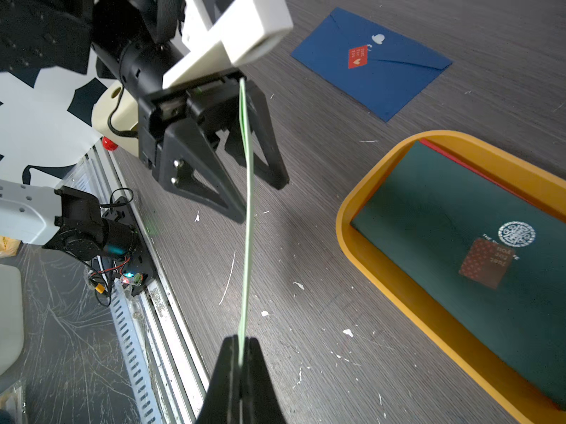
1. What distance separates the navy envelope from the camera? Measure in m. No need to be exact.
0.36
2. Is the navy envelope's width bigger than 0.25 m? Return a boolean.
False
